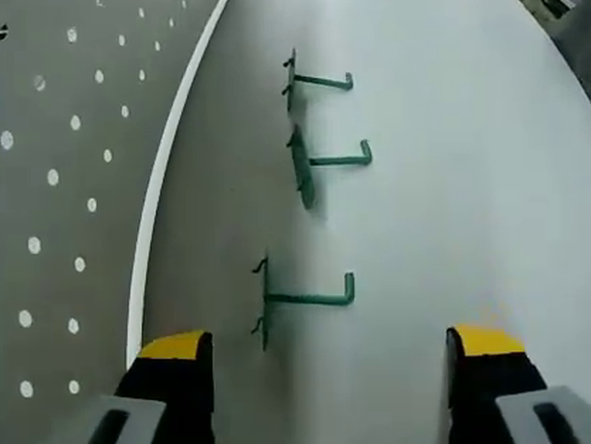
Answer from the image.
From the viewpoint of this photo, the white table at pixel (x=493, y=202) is 14.3 cm away.
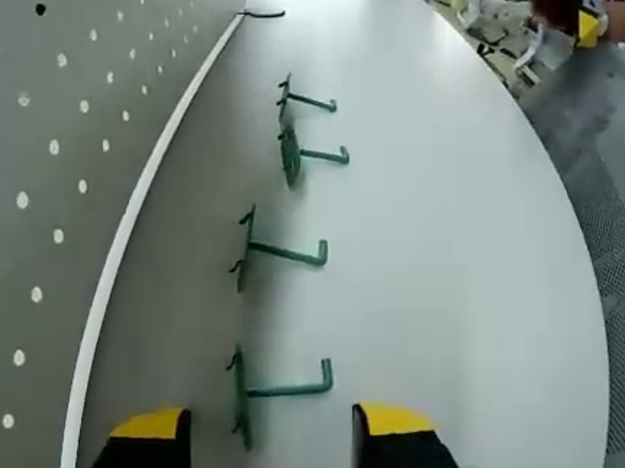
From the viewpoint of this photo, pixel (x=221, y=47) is 27.2 cm away.
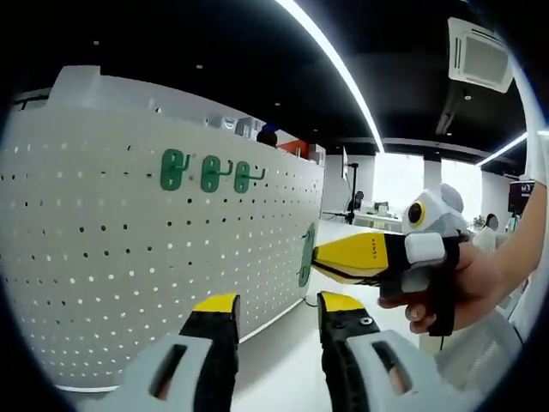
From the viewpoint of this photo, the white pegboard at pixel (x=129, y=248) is 13.7 cm away.
